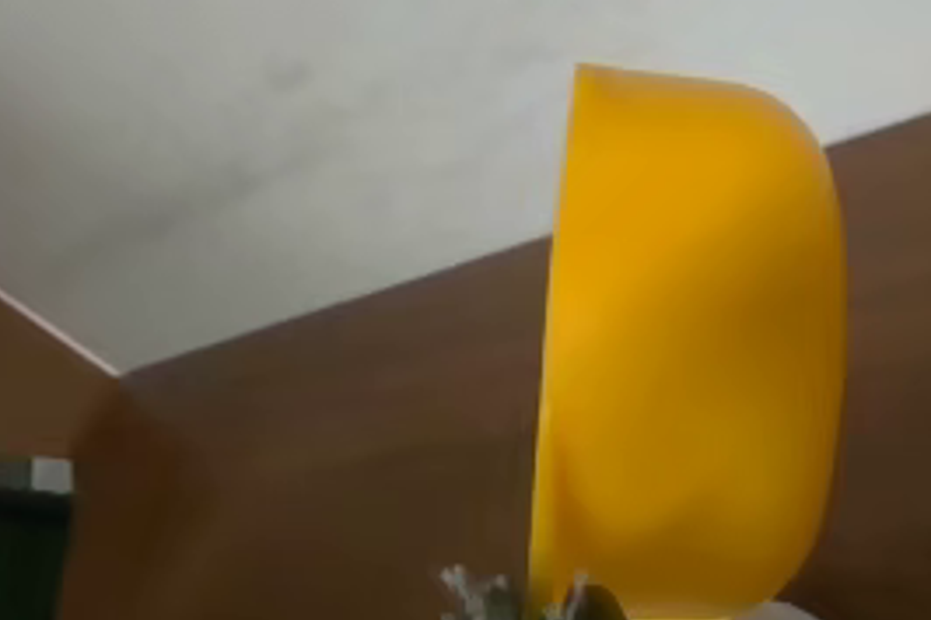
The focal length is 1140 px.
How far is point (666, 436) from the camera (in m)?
0.105
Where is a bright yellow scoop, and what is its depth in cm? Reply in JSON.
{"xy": [694, 324], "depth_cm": 10.7}
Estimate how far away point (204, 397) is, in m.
0.903
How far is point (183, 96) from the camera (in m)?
0.726
